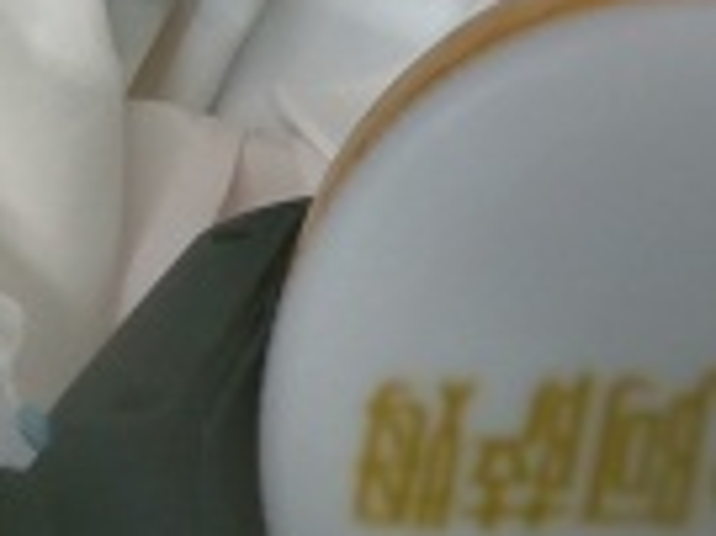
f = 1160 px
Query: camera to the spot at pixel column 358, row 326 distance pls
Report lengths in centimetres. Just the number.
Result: 6.7
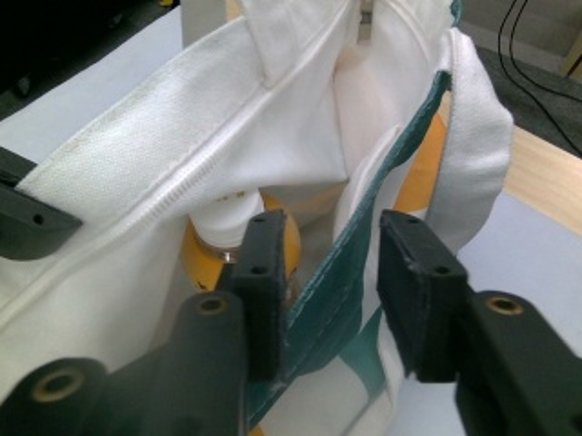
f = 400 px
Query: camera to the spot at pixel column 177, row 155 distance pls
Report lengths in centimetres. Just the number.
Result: 12.4
